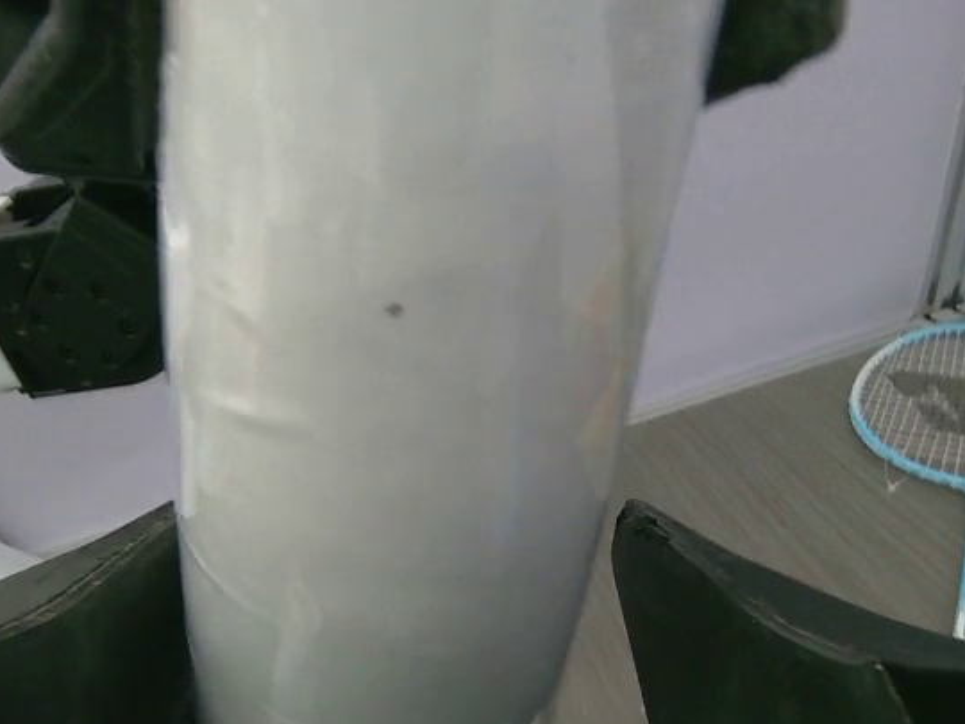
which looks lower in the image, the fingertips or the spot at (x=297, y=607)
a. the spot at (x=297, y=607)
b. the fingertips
a.
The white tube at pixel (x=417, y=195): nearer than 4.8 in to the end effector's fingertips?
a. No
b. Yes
b.
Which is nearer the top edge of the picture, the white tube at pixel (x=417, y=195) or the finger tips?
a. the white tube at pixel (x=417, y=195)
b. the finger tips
a.
